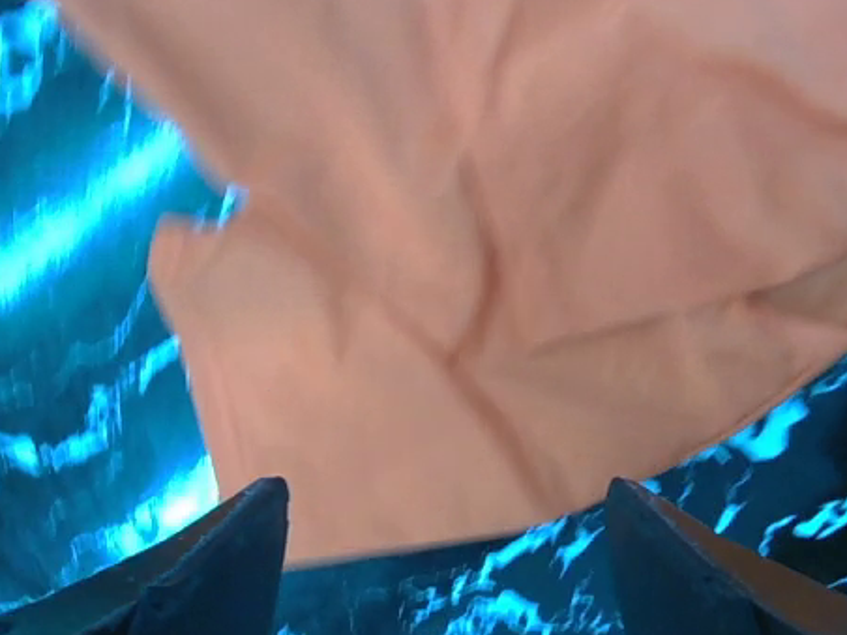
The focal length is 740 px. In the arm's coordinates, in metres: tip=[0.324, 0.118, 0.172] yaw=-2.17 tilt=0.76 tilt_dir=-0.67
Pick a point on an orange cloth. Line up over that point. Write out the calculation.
Orange cloth: at (587, 193)
Spot straight below the gripper: (423, 403)
Offset right in the image ≈ 0.066 m
Offset up in the image ≈ 0.085 m
Image right, in the arm's axes = (cos(yaw), sin(yaw)) = (cos(-2.17), sin(-2.17)) = (-0.564, -0.826)
Image up, in the arm's axes = (-sin(yaw), cos(yaw)) = (0.826, -0.564)
Move = offset right × image right + offset up × image up = 0.066 × (-0.564, -0.826) + 0.085 × (0.826, -0.564) = (0.033, -0.102) m
Target = tip + move = (0.324, 0.118) + (0.033, -0.102) = (0.357, 0.016) m
Distance to move = √(0.033² + (-0.102)²) = 0.107 m
Already lined up (within 0.02 m)? 0.107 ≥ 0.02, so no
